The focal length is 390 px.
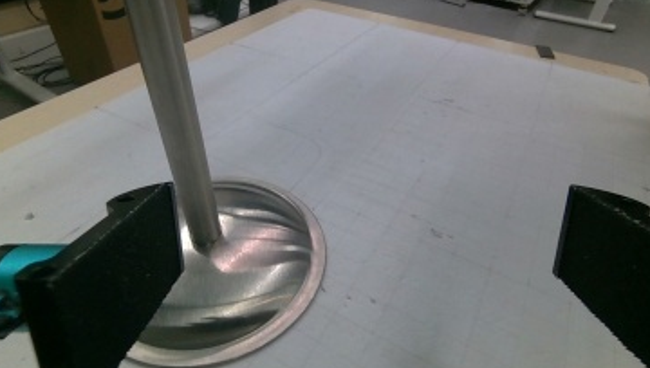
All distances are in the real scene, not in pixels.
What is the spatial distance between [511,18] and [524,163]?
2.665 meters

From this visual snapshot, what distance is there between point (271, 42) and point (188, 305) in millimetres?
400

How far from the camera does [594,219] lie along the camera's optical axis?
0.235ft

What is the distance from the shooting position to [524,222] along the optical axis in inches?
11.29

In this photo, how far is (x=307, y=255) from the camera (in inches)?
10.02

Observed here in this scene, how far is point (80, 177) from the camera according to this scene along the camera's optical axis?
0.998ft

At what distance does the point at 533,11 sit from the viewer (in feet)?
8.690

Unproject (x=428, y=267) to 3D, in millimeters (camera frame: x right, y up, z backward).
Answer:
(67, -54, -252)

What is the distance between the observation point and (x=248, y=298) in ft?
0.750

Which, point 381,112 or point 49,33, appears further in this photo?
point 49,33

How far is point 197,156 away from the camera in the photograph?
0.654ft

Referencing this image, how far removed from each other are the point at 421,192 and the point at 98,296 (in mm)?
268

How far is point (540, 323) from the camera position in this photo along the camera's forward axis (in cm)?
22.6

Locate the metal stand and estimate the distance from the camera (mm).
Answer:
(253, 266), 245 mm

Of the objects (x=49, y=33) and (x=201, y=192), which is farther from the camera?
(x=49, y=33)

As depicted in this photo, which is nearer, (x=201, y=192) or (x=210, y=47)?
(x=201, y=192)

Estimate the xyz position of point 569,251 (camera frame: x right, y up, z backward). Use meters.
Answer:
(0.049, -0.014, -0.078)

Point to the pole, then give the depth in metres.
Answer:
(167, 96), 0.175 metres

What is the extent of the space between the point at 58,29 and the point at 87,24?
0.622 ft
